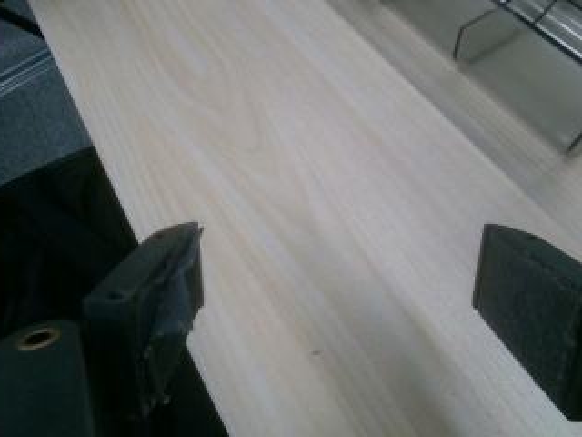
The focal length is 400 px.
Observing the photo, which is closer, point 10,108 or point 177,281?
point 177,281

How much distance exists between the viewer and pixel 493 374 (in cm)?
12.5

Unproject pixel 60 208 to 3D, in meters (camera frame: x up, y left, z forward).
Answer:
(0.008, 0.173, 0.301)

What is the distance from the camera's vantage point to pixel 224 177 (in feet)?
0.563

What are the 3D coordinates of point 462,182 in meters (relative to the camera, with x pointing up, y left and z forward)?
(0.014, -0.067, 0.153)

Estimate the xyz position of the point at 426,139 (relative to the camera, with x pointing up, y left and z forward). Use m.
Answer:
(0.033, -0.057, 0.164)

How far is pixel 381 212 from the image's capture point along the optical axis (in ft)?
0.504

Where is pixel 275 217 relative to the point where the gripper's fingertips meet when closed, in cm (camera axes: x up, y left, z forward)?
(0.7, 1.8, 4.8)

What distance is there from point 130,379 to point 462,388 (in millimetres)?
105

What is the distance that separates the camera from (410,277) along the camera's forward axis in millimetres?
142

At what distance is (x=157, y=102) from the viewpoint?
19.6 cm

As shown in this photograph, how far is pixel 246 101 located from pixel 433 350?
0.134 m

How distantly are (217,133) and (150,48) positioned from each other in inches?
2.95

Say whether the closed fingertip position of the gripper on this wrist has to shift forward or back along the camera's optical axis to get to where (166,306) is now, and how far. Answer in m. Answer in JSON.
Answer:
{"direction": "back", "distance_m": 0.037}

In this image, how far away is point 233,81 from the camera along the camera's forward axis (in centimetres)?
19.4

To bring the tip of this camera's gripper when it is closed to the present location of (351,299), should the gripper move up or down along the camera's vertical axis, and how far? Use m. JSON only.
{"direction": "down", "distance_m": 0.023}

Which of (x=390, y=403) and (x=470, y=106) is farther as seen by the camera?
(x=470, y=106)

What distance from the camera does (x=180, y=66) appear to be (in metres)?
0.204

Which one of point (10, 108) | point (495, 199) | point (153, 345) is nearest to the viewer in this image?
point (153, 345)

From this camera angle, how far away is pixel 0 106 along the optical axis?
1089 mm

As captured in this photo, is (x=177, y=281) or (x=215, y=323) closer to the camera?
(x=177, y=281)

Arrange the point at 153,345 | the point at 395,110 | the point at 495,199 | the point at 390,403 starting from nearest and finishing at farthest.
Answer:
1. the point at 153,345
2. the point at 390,403
3. the point at 495,199
4. the point at 395,110

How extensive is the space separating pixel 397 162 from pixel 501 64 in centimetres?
6.9

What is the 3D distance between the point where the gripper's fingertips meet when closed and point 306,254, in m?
0.040

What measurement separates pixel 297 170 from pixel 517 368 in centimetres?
10.7

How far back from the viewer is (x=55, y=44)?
0.229 m

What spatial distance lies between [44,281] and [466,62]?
286 mm
